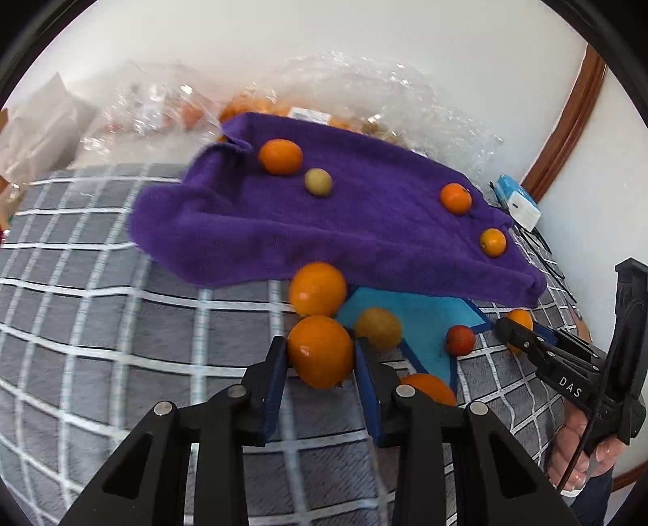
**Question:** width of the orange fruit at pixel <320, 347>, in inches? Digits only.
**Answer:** 1.2

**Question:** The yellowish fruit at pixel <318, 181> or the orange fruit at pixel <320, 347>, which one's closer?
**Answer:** orange fruit

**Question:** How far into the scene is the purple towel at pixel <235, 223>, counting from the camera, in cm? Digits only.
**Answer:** 11.9

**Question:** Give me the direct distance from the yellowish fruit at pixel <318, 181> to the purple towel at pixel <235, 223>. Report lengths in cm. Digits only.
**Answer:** 10.6

